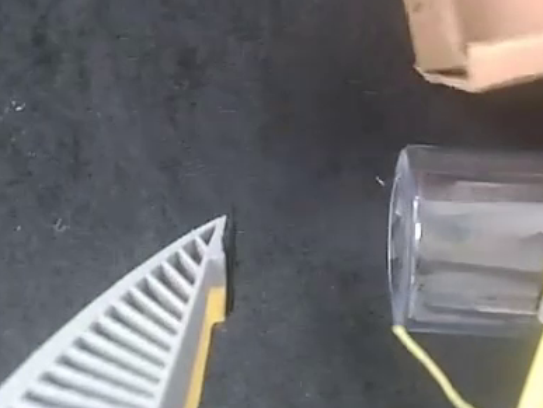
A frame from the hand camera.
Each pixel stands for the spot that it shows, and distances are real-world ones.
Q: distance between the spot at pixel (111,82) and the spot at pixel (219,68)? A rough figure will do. Close to 3 cm.
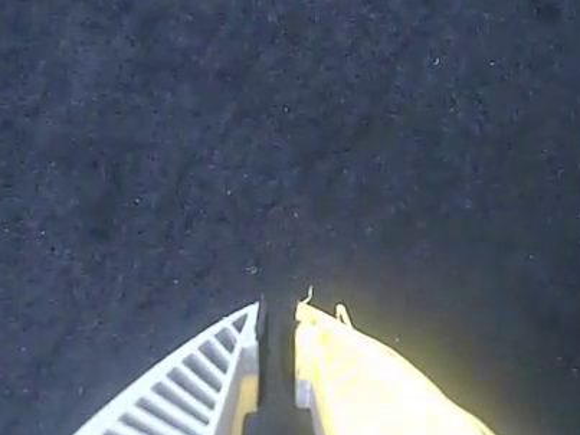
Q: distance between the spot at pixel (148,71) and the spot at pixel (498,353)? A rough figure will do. Close to 12 cm.
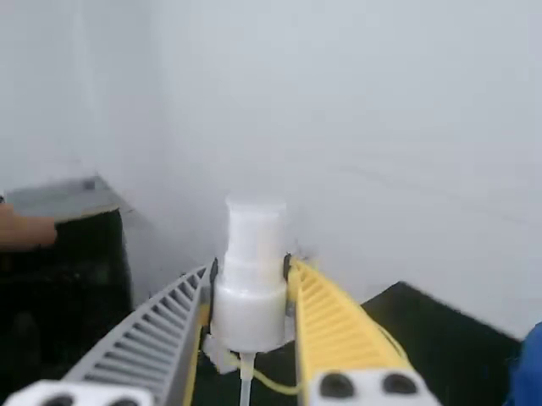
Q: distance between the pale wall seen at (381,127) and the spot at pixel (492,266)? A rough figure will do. Close to 19 cm.
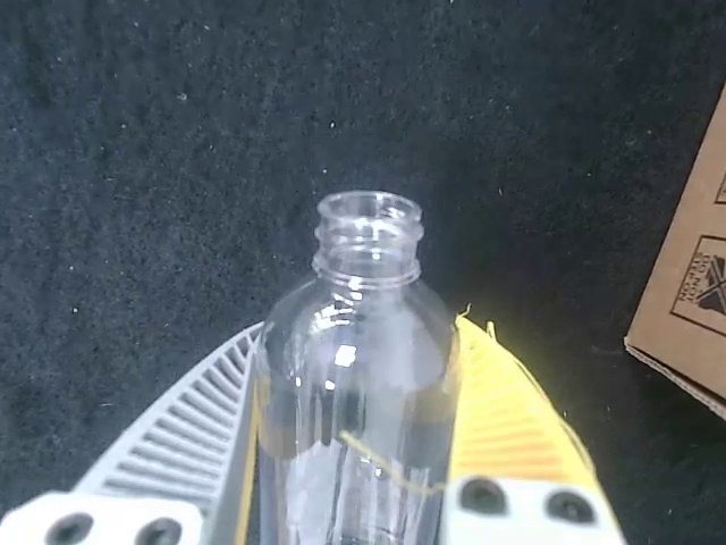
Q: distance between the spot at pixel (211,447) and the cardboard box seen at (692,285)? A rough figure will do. Close to 13 cm.
